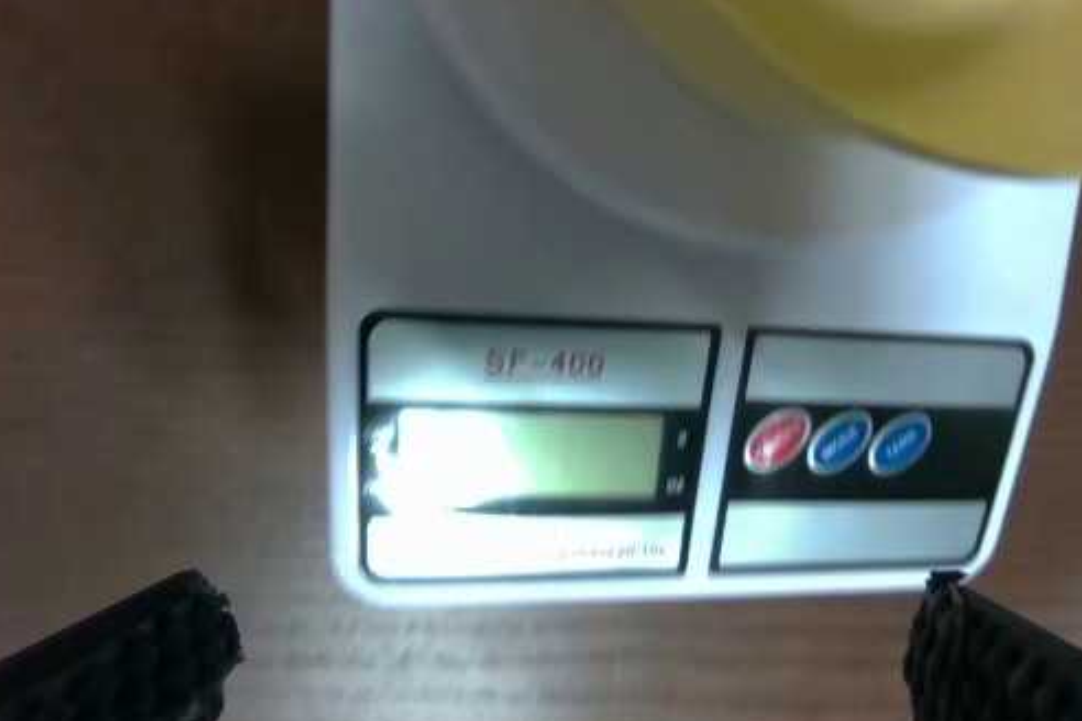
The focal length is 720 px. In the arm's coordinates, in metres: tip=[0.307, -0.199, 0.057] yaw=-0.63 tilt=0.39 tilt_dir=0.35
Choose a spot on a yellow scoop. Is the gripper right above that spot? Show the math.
Yellow scoop: at (1023, 75)
Going straight down, the gripper lands at: (519, 509)
Offset right in the picture ≈ 0.075 m
Offset up in the picture ≈ 0.078 m
Picture right, in the arm's axes = (cos(yaw), sin(yaw)) = (cos(-0.63), sin(-0.63)) = (0.808, -0.589)
Picture up, in the arm's axes = (-sin(yaw), cos(yaw)) = (0.589, 0.808)
Move = offset right × picture right + offset up × picture up = 0.075 × (0.808, -0.589) + 0.078 × (0.589, 0.808) = (0.107, 0.019) m
New position = tip + move = (0.307, -0.199) + (0.107, 0.019) = (0.414, -0.180) m
Distance to move = √(0.107² + 0.019²) = 0.109 m
Lined up (within 0.02 m)? 0.109 ≥ 0.02, so no
